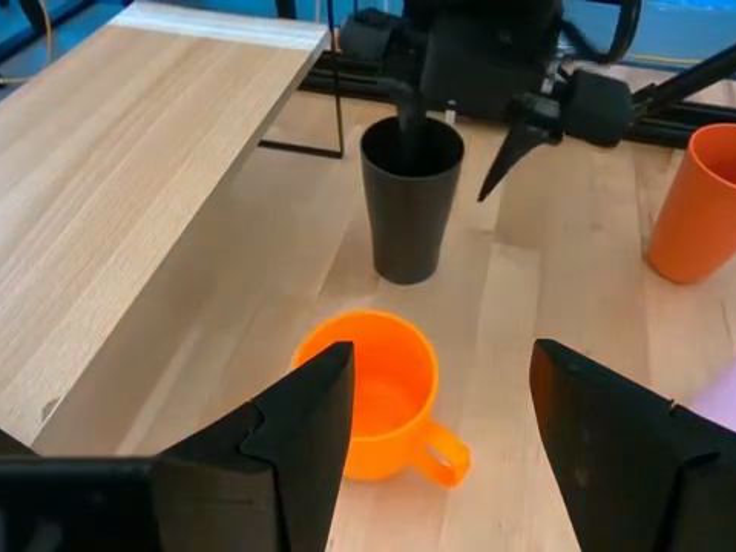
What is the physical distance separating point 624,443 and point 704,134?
1.421ft

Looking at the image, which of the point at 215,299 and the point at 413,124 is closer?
the point at 413,124

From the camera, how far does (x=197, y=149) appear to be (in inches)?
13.59

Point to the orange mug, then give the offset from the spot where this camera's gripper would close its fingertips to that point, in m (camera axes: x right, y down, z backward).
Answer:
(376,390), offset (-0.009, 0.066, -0.267)

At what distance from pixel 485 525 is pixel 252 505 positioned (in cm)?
32.1

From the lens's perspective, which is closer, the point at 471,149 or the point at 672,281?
the point at 672,281

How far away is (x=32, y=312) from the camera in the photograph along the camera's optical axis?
0.258m

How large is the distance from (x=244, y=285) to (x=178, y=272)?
67 mm

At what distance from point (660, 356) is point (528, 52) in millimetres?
281

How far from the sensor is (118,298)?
0.866 feet

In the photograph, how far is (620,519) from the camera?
0.218 ft

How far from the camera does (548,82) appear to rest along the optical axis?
0.951 ft

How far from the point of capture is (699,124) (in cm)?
58.4

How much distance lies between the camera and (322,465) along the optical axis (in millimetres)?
80

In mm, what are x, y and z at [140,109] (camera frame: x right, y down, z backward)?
(-168, -123, -376)

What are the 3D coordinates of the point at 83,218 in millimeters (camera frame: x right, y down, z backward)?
(-168, -34, -302)

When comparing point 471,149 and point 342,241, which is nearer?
point 342,241

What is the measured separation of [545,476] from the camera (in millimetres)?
344
